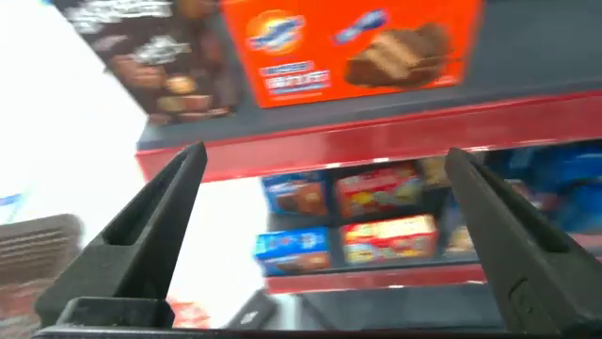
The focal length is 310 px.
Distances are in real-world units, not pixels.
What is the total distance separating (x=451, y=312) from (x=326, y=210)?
0.55m

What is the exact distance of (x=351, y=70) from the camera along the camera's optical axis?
0.25 metres

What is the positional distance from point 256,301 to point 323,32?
1.02m

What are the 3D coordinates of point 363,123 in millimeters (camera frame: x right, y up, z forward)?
(53, 41, 258)

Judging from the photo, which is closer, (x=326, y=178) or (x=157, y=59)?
(x=157, y=59)

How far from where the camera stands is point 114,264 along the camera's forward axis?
7.4 centimetres

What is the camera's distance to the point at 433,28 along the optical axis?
21.8 centimetres

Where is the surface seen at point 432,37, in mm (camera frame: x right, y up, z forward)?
(96, 99, 223)

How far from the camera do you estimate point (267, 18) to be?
214 millimetres

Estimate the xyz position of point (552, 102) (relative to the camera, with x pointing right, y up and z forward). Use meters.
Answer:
(0.198, 0.055, 0.238)

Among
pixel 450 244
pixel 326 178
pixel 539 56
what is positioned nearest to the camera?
pixel 539 56

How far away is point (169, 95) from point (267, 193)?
1.285 feet

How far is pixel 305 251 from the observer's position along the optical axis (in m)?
0.55

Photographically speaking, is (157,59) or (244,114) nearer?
(157,59)

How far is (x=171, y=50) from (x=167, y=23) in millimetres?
22

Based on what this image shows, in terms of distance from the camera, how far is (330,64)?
24.5 cm

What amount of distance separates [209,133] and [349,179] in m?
0.36

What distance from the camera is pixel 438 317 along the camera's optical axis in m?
0.91

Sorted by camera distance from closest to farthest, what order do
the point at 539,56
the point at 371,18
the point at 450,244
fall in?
1. the point at 371,18
2. the point at 539,56
3. the point at 450,244

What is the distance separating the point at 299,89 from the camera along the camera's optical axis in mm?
267

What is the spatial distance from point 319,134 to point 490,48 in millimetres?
180

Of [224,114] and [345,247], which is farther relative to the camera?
[345,247]

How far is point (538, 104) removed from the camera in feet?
0.79
